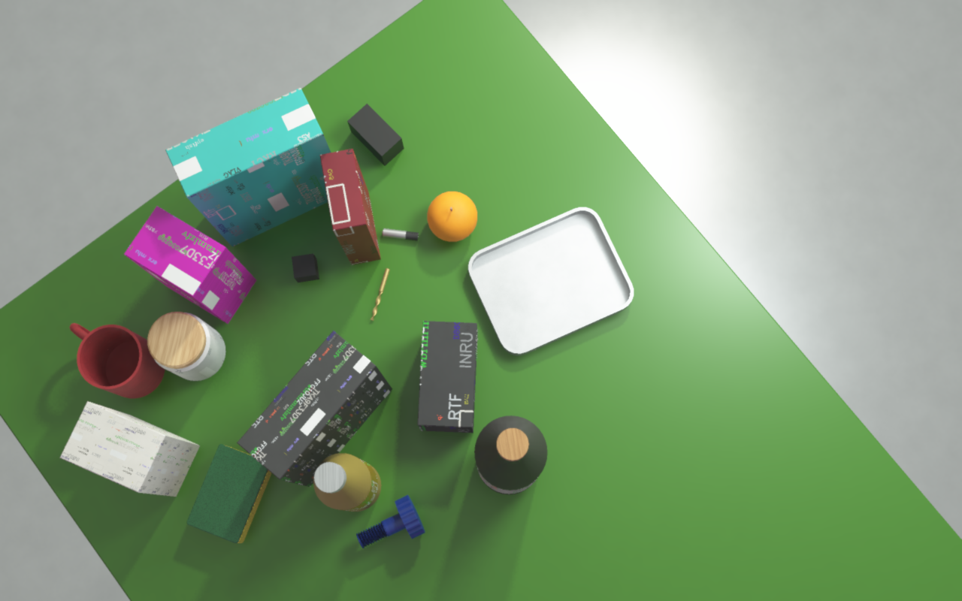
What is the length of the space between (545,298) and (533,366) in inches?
3.33

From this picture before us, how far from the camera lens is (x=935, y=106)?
2.394m

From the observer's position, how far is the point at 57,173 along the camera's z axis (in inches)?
93.94

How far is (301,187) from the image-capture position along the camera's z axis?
4.485 ft

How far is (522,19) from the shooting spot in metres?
2.440

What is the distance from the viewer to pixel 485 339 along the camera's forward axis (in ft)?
4.670

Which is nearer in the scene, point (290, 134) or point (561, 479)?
point (290, 134)

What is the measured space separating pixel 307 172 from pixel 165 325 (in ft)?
0.775

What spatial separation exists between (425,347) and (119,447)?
353 mm

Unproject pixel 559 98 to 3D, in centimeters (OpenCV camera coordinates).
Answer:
(10.0, -25.7, 148.3)

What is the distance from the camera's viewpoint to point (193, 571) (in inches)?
54.07

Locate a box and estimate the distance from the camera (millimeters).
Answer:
(448, 376), 1340 millimeters

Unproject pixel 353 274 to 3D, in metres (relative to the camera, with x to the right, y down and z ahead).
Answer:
(-0.157, -0.032, 1.441)

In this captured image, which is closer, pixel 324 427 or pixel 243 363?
pixel 324 427

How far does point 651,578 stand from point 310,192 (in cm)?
60.8

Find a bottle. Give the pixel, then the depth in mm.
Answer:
(346, 483), 1192 mm

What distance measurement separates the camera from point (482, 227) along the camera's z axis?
1.451 metres

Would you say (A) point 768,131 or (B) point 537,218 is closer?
(B) point 537,218

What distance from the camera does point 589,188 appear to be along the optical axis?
4.786 feet
